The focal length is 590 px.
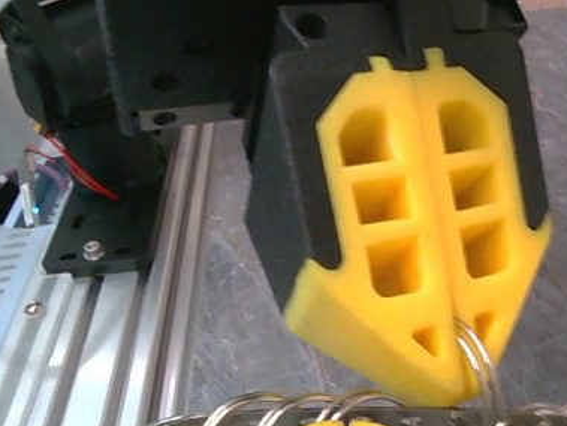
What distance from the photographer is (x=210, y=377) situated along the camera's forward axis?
0.314 metres

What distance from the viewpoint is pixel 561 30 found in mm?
571

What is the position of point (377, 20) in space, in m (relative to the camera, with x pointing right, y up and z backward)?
(0.018, 0.037, -0.111)

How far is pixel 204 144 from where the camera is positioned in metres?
0.488

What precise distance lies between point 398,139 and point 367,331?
1.37 inches

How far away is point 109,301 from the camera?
1.214ft

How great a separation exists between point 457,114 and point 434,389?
0.173 feet

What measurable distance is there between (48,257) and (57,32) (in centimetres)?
14.2

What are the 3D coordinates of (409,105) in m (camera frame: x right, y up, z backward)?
(0.023, 0.020, -0.105)

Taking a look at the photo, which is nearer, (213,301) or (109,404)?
(109,404)

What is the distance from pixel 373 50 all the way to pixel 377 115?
0.012 meters

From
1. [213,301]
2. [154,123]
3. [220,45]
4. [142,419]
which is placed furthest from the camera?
[213,301]

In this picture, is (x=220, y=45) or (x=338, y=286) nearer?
(x=338, y=286)

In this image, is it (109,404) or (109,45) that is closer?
(109,45)

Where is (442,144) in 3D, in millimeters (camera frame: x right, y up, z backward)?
(30, 13, -107)

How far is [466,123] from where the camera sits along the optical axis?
0.113m

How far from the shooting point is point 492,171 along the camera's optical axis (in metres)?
0.110

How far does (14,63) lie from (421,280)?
334mm

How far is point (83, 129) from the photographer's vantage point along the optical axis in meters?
0.392

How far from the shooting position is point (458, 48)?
0.360 feet

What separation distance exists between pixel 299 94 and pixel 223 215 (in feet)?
1.041

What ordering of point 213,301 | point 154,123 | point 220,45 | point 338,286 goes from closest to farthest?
1. point 338,286
2. point 220,45
3. point 154,123
4. point 213,301

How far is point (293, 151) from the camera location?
10.0 centimetres
